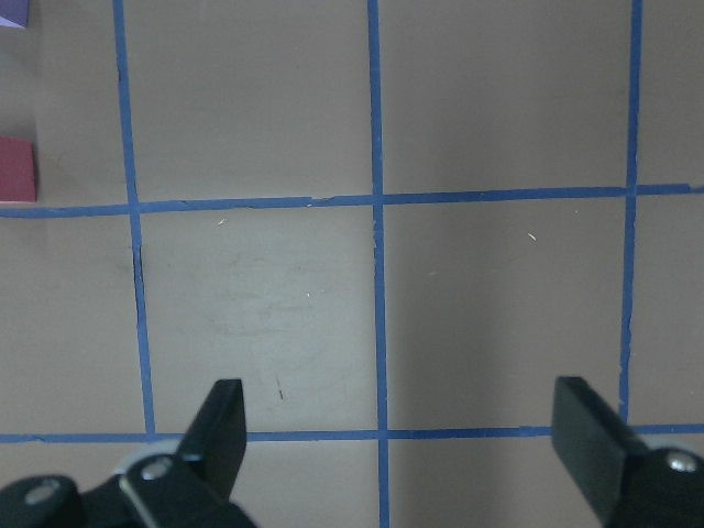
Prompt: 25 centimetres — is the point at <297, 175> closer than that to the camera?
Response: no

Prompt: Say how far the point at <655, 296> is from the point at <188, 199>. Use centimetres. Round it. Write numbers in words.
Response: forty-six centimetres

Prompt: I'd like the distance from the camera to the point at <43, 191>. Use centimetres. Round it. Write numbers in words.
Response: fifty-one centimetres

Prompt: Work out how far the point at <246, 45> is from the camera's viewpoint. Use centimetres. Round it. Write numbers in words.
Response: forty-eight centimetres

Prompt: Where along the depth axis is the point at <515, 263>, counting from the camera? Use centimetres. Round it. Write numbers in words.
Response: fifty centimetres

